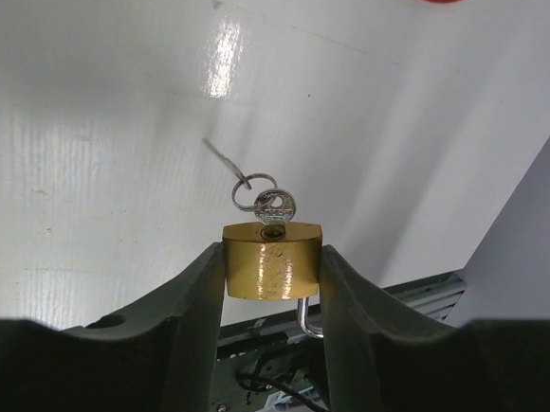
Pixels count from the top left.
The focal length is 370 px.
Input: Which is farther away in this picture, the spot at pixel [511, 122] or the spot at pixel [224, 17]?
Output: the spot at pixel [511, 122]
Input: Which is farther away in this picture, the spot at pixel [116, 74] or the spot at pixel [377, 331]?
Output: the spot at pixel [116, 74]
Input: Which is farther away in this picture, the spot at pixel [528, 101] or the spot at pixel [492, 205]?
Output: the spot at pixel [492, 205]
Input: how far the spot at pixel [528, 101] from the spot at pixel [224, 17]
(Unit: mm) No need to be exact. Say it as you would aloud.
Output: three hundred fifty-nine millimetres
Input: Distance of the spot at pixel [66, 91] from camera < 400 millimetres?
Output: yes
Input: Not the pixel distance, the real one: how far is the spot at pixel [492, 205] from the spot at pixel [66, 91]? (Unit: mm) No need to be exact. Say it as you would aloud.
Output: five hundred millimetres
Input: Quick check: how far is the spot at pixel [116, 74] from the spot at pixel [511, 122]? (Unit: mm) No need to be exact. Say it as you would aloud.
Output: three hundred ninety-five millimetres
